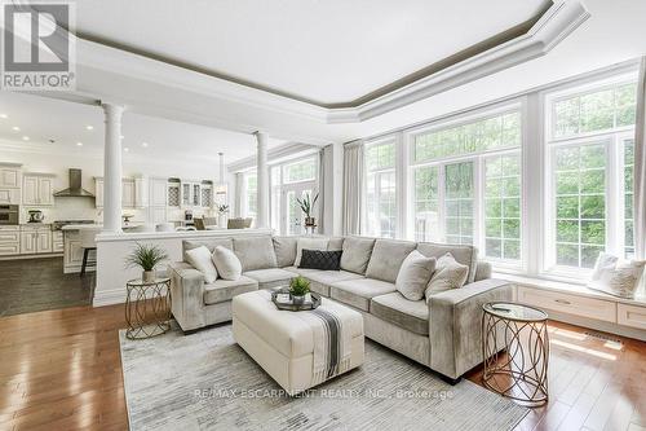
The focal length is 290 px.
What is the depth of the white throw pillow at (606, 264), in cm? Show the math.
Opposite edges: (610, 253), (595, 279)
True span ≈ 32.0 cm
Span in the image = √((610 - 595)² + (279 - 253)²) = 30 px
Distance = focal length × true span / span in the image = 290 × 32.0 / 30 = 309.3 cm
